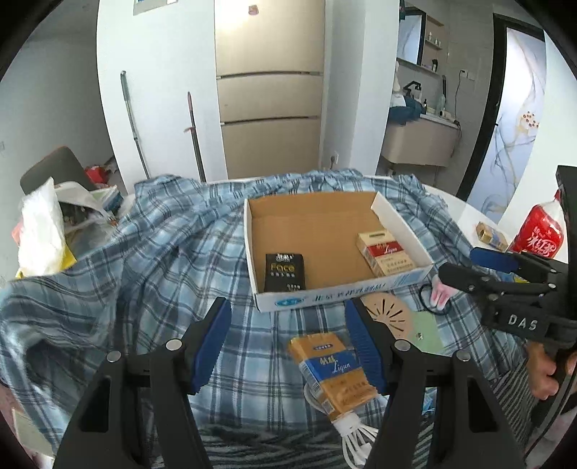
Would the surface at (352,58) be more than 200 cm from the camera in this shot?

no

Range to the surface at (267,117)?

~98.4 cm

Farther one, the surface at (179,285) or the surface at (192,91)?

the surface at (192,91)

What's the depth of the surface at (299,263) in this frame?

~27.8 cm

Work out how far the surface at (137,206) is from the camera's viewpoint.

~33.4 cm

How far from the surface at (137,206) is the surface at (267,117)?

~87.7 cm

